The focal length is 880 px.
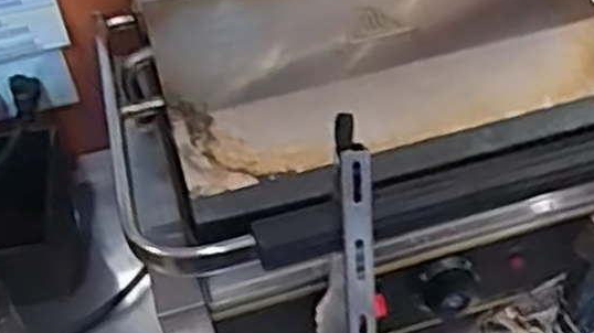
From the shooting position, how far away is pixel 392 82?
2.094 feet

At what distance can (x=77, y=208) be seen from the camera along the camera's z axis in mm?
885

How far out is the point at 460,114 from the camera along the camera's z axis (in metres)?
0.633

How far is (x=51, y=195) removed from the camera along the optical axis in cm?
87.5

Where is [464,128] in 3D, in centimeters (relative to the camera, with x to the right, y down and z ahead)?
(12.2, -2.8, 63.1)

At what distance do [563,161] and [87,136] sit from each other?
50.5 cm

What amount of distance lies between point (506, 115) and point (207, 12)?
267 millimetres

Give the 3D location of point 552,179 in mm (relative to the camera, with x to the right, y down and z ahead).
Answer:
(159, 8, 532)

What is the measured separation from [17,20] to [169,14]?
136 mm

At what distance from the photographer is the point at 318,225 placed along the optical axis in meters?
0.517

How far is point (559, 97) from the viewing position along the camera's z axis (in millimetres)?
638

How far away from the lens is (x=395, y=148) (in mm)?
624

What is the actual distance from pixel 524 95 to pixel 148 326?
14.76 inches

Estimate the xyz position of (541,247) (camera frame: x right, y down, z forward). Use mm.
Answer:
(190, 63, 663)

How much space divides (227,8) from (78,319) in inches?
11.44

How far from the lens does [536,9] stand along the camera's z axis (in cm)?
89.3

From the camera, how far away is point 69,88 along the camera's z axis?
0.841 meters
